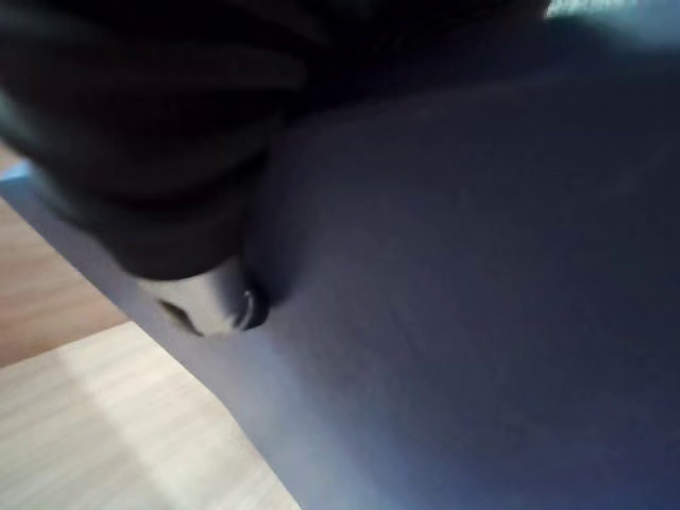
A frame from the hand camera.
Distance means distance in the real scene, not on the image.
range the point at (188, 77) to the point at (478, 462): 11.0cm
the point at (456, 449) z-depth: 9.3cm
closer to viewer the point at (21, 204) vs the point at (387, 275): the point at (387, 275)
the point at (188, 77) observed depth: 5.0cm
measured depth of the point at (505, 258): 5.5cm
